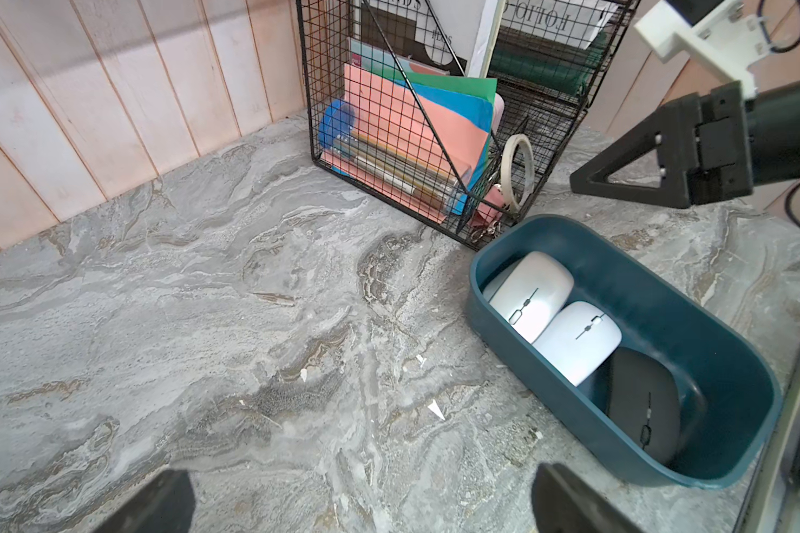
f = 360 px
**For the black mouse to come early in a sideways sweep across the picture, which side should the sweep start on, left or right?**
Right.

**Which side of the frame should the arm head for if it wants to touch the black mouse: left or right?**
Right.

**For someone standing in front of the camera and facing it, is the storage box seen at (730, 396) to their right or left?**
Left.

